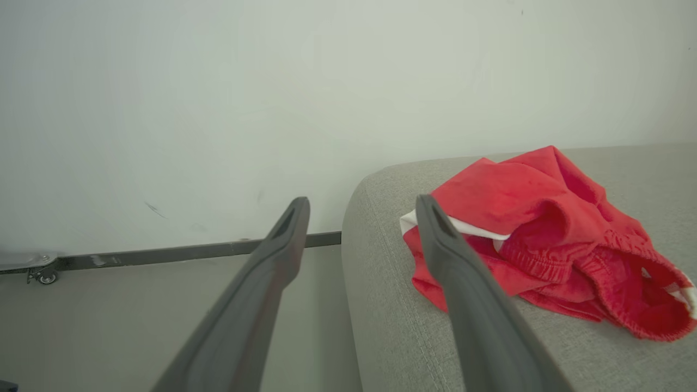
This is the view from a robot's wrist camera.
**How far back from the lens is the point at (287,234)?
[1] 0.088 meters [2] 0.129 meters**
1

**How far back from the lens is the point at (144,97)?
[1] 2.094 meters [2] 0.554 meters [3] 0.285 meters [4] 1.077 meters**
2

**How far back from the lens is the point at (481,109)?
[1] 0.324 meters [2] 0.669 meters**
2

